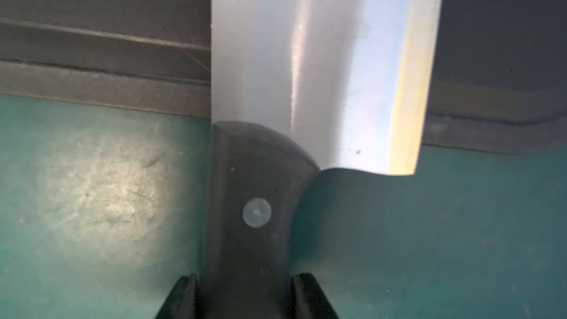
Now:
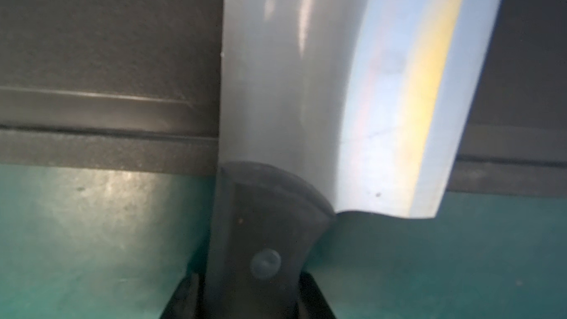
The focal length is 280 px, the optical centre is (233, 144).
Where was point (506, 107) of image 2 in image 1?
[460, 67]
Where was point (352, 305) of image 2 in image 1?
[329, 259]
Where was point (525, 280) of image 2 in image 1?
[490, 240]
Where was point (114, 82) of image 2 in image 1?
[118, 25]
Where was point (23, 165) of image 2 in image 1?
[30, 99]
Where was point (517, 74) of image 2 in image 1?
[468, 38]
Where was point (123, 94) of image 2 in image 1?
[126, 36]
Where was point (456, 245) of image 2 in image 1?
[424, 200]
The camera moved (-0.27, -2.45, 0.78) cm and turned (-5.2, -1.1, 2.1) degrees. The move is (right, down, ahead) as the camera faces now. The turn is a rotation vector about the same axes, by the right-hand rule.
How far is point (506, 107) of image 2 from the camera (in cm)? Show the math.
Match in image 1: (460, 67)
Lens distortion: small
With the camera's turn undone = (460, 67) rotated by (5.2, 1.1, -2.1) degrees = (473, 28)
Shift in y = 28 − 107 = -79 px
Pixels from centre = 28 − 144 = -116 px
Depth = (focal length × move down − pixels from centre × move ahead) / shift = (280 × (-2.45) − (-116) × 0.78) / (-79) = (-686 − (-90.48)) / (-79) = -595.52 / (-79) = 7.5 cm
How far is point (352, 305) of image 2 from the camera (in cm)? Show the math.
Match in image 1: (329, 259)
Lens distortion: small, but non-square pixels can throw off triangulation
Depth ≈ 10.0 cm
